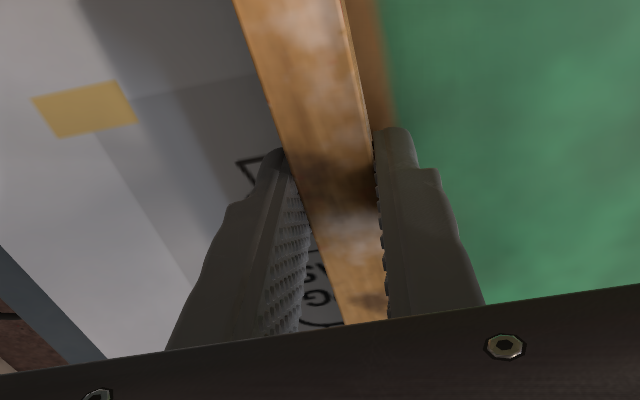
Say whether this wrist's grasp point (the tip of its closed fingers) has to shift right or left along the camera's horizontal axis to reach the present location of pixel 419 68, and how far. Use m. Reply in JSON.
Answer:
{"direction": "right", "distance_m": 0.022}

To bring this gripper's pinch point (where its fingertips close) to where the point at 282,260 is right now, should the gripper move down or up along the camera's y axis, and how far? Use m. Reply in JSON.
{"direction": "down", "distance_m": 0.022}

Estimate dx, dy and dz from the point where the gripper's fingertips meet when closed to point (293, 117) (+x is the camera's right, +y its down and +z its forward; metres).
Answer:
(-0.014, -0.012, -0.041)

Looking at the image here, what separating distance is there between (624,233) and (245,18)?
17.9cm

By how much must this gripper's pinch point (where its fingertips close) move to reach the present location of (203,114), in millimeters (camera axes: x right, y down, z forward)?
(-52, -25, 43)

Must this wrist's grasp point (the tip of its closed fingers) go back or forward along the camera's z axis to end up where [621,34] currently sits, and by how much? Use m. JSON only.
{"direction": "back", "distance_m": 0.019}

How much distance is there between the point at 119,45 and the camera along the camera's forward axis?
206mm

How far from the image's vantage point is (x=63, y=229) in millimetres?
272

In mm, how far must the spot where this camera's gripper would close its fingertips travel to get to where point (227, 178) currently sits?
82

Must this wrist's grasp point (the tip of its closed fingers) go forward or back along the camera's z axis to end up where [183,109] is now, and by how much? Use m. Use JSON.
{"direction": "forward", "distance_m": 0.041}

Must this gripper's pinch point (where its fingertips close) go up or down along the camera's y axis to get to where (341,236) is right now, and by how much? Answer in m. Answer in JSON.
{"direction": "down", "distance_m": 0.020}

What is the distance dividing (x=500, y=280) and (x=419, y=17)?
5.21 inches

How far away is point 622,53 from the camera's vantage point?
0.559 feet

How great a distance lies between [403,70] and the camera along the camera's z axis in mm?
172

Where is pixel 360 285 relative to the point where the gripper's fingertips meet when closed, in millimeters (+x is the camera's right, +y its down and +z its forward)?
(7, 37, 11)

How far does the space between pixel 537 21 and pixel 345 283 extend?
0.324 ft

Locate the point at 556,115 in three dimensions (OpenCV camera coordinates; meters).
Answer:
(0.075, -0.027, 0.186)

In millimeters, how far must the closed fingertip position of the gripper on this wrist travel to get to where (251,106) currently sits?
59

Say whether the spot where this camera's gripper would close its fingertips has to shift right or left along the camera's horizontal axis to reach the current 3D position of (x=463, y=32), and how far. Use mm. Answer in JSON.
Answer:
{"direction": "right", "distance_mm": 33}

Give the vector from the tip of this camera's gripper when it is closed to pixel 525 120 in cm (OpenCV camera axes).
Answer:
(5.9, -1.7, 0.2)
